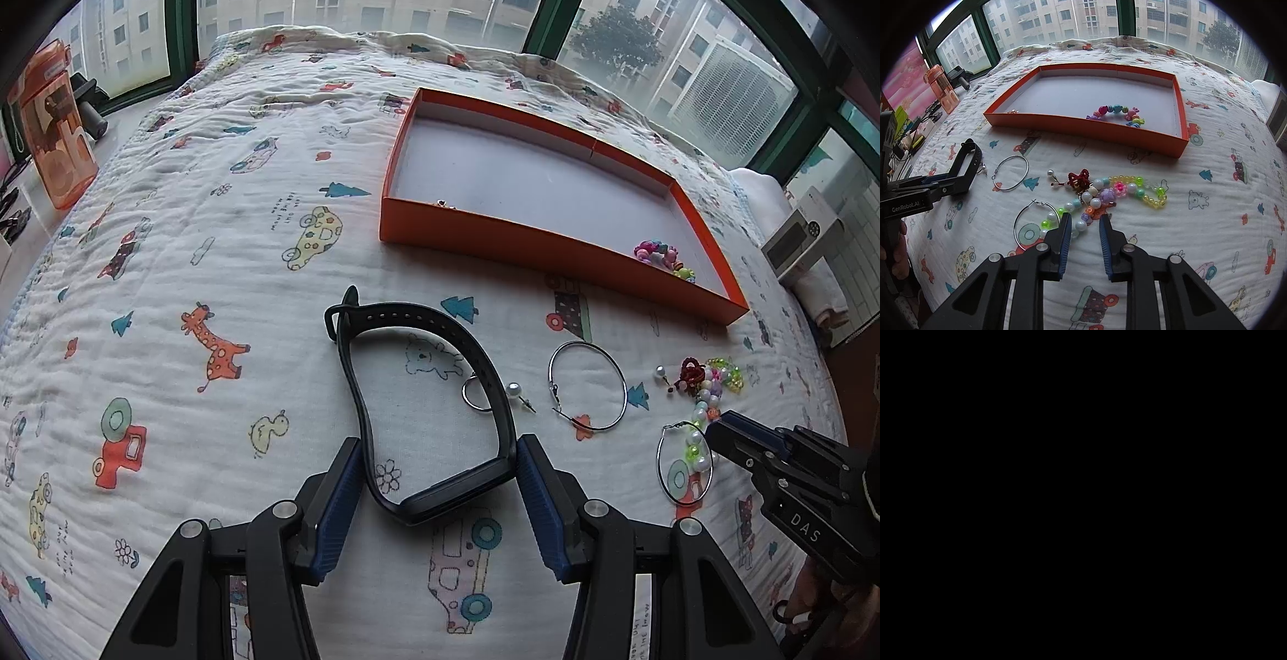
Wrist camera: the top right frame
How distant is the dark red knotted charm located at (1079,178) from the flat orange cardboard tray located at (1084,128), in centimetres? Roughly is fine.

Approximately 6 centimetres.

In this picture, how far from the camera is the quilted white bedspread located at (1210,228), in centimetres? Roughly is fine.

Somewhere near 11 centimetres.

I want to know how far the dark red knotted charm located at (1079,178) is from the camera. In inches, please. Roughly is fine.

About 6 inches from the camera.

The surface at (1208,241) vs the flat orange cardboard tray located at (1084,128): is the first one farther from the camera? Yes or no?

No

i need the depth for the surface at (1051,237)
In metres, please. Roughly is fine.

Around 0.08 metres.

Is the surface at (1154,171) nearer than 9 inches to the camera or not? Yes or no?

Yes

